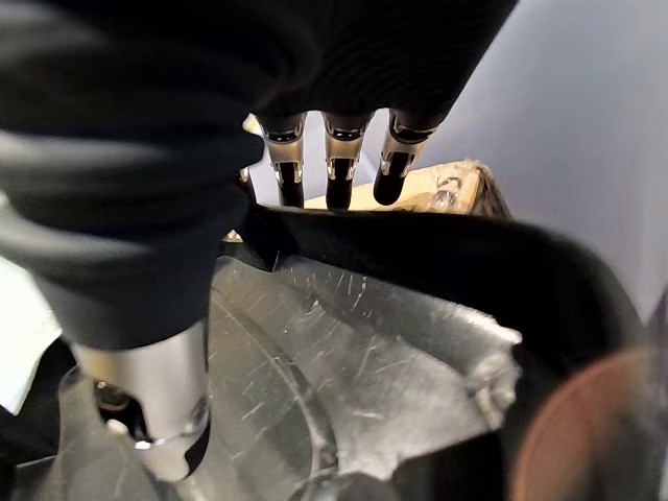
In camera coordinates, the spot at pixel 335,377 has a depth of 5 inches.
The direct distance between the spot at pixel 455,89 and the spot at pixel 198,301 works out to 3 inches.
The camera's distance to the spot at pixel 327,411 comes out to 5 inches.
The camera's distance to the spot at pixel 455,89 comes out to 3 inches.
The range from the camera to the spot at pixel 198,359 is 3 inches.
